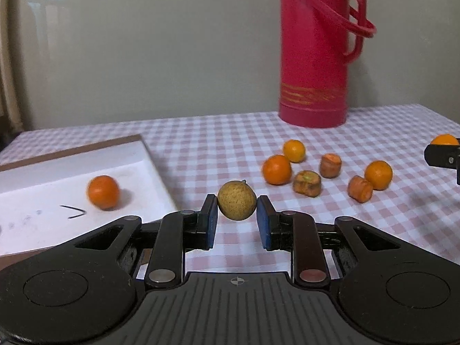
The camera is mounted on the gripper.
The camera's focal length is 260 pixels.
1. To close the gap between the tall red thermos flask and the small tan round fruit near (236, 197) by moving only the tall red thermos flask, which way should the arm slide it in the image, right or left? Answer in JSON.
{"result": "left"}
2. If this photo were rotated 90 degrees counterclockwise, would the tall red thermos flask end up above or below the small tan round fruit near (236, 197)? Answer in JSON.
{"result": "above"}
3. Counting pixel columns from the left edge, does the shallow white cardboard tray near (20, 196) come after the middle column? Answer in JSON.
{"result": "no"}
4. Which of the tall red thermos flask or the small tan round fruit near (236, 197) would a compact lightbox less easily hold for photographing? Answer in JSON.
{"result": "the tall red thermos flask"}
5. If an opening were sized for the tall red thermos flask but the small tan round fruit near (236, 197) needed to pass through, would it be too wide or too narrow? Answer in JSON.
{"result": "too wide"}
